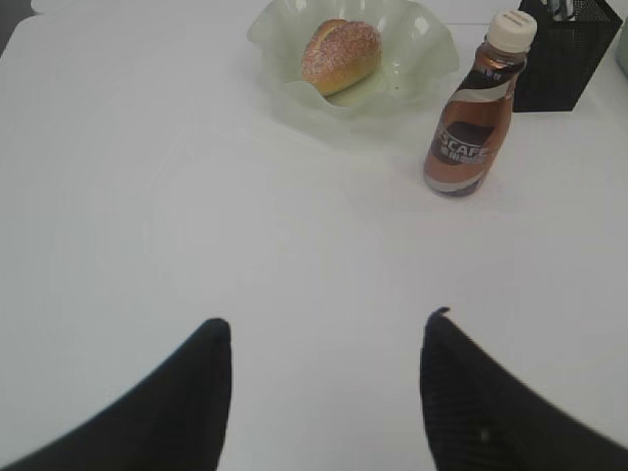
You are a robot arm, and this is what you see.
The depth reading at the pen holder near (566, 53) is 0.496 meters.
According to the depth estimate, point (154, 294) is 0.398 meters from the camera.
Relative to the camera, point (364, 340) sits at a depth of 0.384 meters.
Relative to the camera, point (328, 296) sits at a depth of 0.405 meters.
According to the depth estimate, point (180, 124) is 0.511 meters from the camera.
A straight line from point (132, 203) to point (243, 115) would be 0.150 meters long.
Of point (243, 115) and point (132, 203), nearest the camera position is point (132, 203).
